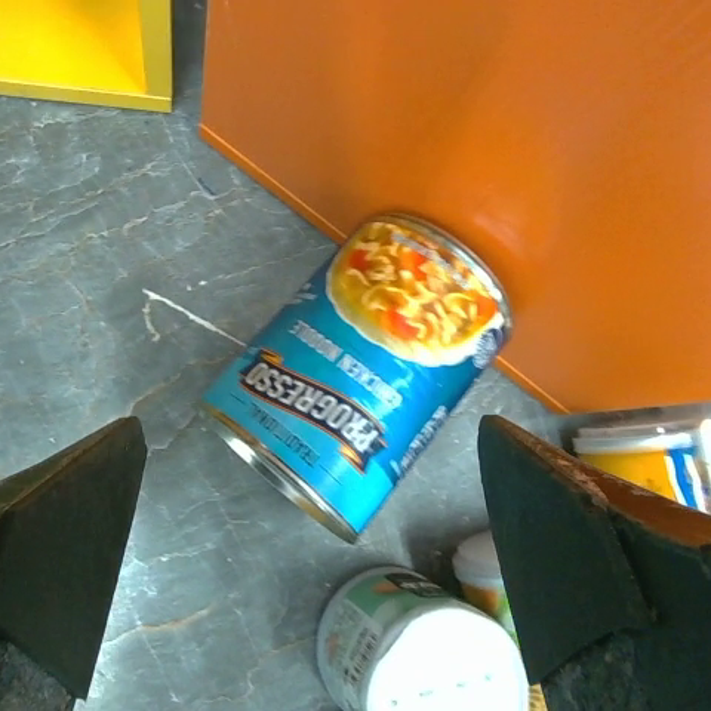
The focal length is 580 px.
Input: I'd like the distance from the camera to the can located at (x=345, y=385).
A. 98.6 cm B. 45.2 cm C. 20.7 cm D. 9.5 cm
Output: C
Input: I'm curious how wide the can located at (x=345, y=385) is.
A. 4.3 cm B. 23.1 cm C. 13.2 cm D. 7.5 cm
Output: D
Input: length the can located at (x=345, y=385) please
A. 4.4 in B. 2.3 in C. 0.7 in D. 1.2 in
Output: A
